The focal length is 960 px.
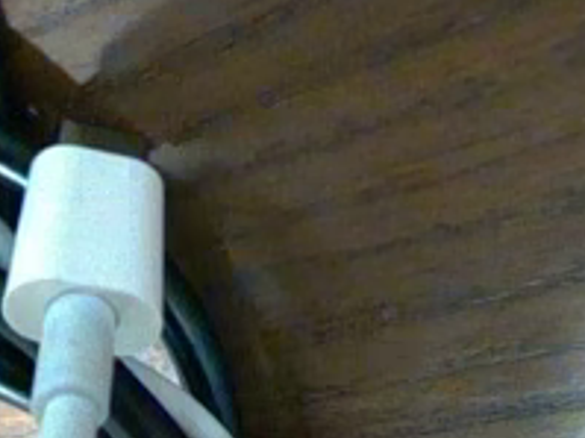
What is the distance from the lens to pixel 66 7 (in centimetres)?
7.5

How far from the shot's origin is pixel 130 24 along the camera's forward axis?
74 millimetres

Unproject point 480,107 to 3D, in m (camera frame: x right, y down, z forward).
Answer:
(0.013, -0.008, 0.069)

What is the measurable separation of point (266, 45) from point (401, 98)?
0.035 feet

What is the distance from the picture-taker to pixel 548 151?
0.069 metres

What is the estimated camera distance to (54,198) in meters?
0.076

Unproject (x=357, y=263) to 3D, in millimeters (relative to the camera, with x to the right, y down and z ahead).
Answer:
(5, 4, 78)

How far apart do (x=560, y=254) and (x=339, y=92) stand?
2.0 cm

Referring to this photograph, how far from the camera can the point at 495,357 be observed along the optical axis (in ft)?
0.255

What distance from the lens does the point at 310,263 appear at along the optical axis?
79 millimetres

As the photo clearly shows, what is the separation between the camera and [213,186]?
7.9cm

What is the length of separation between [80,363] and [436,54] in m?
0.034

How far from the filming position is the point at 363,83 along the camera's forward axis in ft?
0.233

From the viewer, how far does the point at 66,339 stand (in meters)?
0.072

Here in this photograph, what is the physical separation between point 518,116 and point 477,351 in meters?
0.020

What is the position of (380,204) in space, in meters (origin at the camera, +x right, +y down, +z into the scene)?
(0.007, -0.001, 0.075)

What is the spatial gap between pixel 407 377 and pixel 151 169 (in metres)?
0.028
